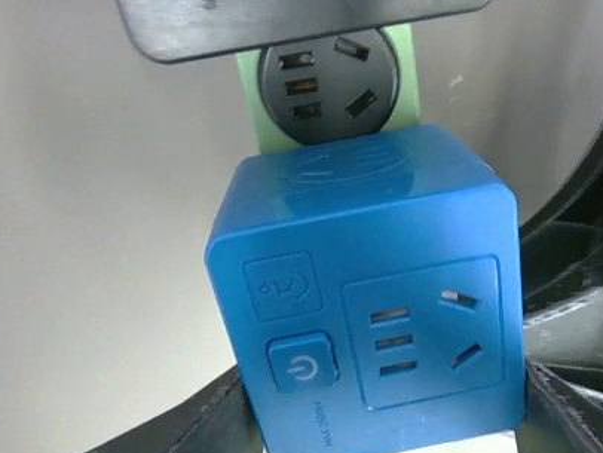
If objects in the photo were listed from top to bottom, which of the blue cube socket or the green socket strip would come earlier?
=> the green socket strip
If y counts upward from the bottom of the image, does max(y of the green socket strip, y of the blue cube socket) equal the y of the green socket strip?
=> yes
